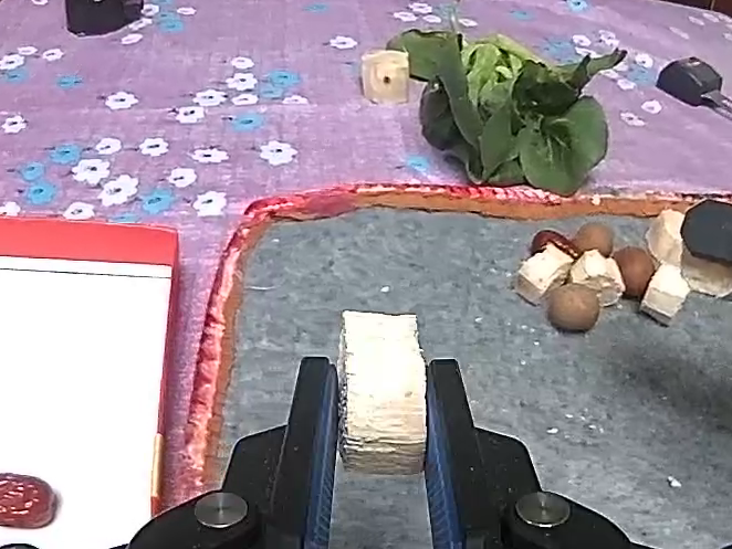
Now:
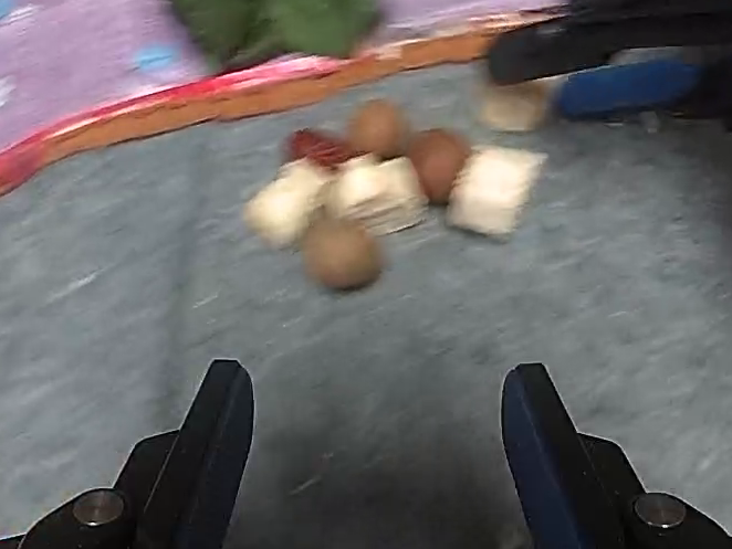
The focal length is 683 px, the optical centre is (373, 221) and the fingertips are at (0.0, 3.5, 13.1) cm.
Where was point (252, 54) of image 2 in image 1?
[502, 179]
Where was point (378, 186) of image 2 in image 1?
[605, 269]
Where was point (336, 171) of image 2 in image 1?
[576, 256]
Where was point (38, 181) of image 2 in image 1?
[345, 218]
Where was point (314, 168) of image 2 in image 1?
[561, 251]
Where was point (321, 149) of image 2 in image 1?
[562, 244]
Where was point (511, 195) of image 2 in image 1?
[682, 292]
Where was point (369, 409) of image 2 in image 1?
[585, 400]
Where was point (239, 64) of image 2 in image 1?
[493, 183]
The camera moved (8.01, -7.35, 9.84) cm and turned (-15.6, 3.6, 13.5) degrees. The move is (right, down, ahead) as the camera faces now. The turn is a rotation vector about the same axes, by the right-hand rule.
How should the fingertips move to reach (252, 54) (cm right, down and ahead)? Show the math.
Same point in image 1: (502, 179)
Lens distortion: small
Corrected for the turn = (502, 179) rotated by (15.6, -3.6, -13.5) degrees = (428, -39)
Disparity in x = 428 − 252 = 176 px
Pixels from centre = 428 − 373 = 55 px
Depth = (focal length × move right − pixels from centre × move ahead) ÷ disparity = (683 × 8.01 − 55 × 9.84) ÷ 176 = (5470.83 − 541.2) ÷ 176 = 4929.63 ÷ 176 = 28.0 cm
Right of the camera ≈ -5.1 cm
Down from the camera ≈ -7.1 cm
Offset = (right, down, depth) − fingertips = (-5.1, -7.1, 28.0) − (0.0, 3.5, 13.1) = (-5.1, -10.6, 14.9) cm
Is that point where the fingertips would close? no
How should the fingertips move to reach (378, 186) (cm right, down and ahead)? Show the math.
Same point in image 1: (605, 269)
Lens distortion: too large to triangulate
Depth ≈ 20.7 cm
Right of the camera = (x − centre x) × depth ÷ focal length = (378 − 373) × 20.7 ÷ 683 = 0.2 cm
Down from the camera = (y − centre y) × depth ÷ focal length = (186 − 221) × 20.7 ÷ 683 = -1.1 cm
Offset = (right, down, depth) − fingertips = (0.2, -1.1, 20.7) − (0.0, 3.5, 13.1) = (0.2, -4.6, 7.6) cm
Is that point where the fingertips would close? no
